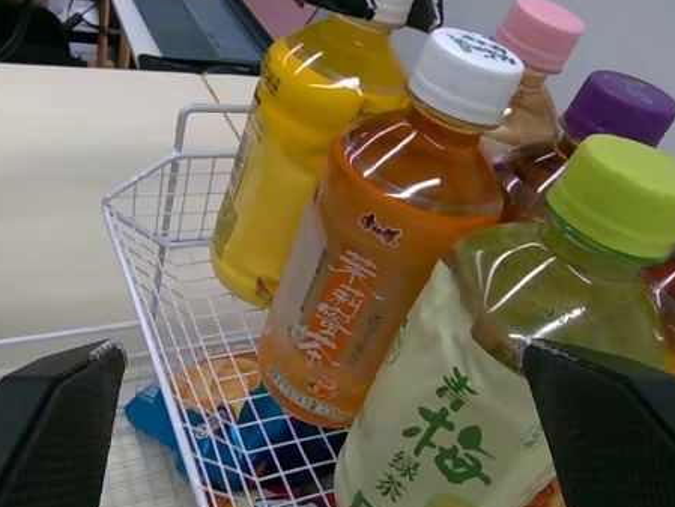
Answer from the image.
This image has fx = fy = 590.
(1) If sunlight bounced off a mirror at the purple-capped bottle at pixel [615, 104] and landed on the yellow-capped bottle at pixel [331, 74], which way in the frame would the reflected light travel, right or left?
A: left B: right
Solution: A
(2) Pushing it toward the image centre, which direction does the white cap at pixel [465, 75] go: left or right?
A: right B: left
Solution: B
